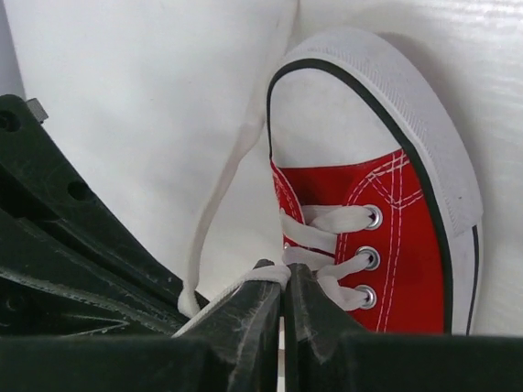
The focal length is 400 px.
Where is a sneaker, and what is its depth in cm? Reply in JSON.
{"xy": [377, 190], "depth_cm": 14.9}
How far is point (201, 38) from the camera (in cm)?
26.2
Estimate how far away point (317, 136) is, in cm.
15.7
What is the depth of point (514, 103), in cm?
14.3
